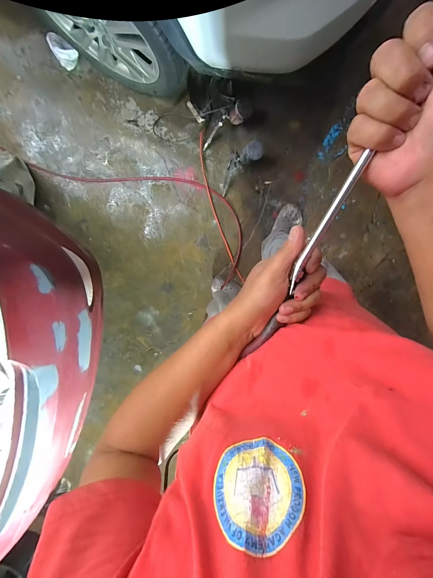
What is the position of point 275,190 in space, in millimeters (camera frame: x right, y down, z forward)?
(303, -506, 1332)

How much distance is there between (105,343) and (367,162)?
1.583m

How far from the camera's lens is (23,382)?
0.826 m

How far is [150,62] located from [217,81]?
0.342 m

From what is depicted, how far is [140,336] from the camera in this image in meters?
1.510

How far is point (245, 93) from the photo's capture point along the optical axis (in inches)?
46.85

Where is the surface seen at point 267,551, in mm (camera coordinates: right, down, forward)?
(30, 154, 152)

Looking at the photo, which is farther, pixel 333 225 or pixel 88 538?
pixel 333 225

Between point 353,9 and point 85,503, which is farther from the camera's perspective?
point 353,9

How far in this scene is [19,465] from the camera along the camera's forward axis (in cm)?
90.4

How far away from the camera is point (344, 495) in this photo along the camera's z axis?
16.4 centimetres

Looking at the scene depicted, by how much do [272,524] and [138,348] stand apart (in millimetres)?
1463

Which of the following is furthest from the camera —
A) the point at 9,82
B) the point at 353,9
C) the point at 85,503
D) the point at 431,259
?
the point at 9,82

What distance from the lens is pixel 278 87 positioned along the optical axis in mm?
1152

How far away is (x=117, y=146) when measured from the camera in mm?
1340

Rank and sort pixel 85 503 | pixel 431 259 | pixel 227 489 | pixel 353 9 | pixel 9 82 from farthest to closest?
pixel 9 82 > pixel 353 9 > pixel 431 259 > pixel 85 503 > pixel 227 489

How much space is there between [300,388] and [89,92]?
1697mm

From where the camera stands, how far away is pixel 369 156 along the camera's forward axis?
0.226 metres

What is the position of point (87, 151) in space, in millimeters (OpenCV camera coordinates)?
(-678, -723, 1363)

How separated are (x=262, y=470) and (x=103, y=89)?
171.7 centimetres

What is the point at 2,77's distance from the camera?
1308 millimetres

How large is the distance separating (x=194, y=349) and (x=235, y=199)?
116.2cm

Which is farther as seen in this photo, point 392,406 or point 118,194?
point 118,194
